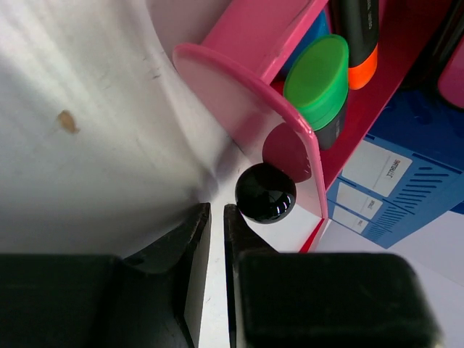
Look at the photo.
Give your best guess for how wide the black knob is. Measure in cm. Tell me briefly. Close to 3.0 centimetres.
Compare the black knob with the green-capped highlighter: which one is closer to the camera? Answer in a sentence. The green-capped highlighter sits closer.
